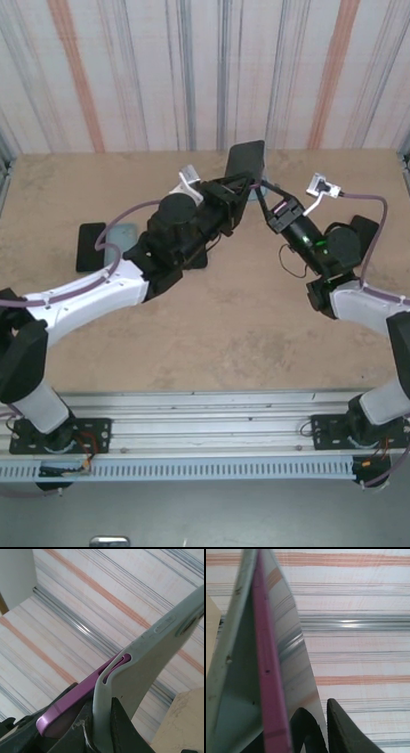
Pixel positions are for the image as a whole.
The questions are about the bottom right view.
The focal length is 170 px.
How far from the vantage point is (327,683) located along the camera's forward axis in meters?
0.650

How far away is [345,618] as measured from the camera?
725 mm

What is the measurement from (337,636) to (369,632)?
0.151m

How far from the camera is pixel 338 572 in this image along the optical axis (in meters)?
0.509

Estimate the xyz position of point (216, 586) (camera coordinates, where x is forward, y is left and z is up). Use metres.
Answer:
(0.543, 0.306, 0.216)

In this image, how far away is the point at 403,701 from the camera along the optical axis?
0.635 meters

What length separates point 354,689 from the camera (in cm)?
64.6

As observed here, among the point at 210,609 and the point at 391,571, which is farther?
the point at 210,609

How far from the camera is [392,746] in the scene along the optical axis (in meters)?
0.574

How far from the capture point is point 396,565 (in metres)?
0.489

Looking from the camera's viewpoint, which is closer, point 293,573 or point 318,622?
point 293,573

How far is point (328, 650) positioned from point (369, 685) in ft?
0.706

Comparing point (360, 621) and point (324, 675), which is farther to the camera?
point (360, 621)

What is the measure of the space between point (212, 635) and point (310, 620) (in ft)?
1.274

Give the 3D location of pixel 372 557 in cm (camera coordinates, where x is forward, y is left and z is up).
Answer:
(46.5, -18.3, 26.5)

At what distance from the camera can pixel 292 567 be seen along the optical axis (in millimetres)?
489

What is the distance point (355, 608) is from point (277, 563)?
353 mm
